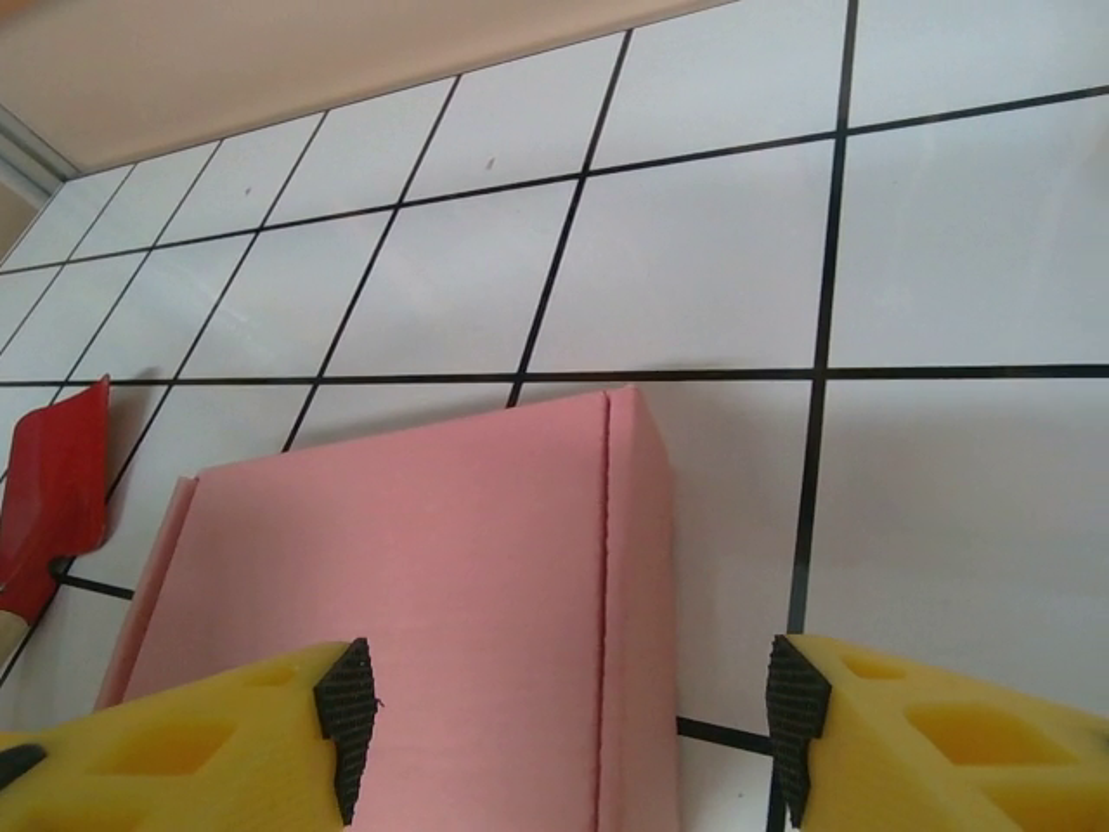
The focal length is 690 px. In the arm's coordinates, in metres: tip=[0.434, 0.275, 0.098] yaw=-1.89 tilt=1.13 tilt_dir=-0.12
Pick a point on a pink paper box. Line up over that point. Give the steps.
Pink paper box: pixel (494, 545)
Going straight down, the gripper lands at: (715, 770)
Gap right in the image: about -0.037 m
Gap up in the image: about 0.046 m
Image right, in the arm's axes = (cos(yaw), sin(yaw)) = (cos(-1.89), sin(-1.89)) = (-0.314, -0.949)
Image up, in the arm's axes = (-sin(yaw), cos(yaw)) = (0.949, -0.314)
Move = gap right * image right + gap up * image up = -0.037 * (-0.314, -0.949) + 0.046 * (0.949, -0.314) = (0.055, 0.021) m
Target = tip + move = (0.434, 0.275) + (0.055, 0.021) = (0.489, 0.296) m
Distance to move = sqrt(0.055^2 + 0.021^2) = 0.059 m
Lined up already (within 0.02 m)? 0.059 >= 0.02, so no
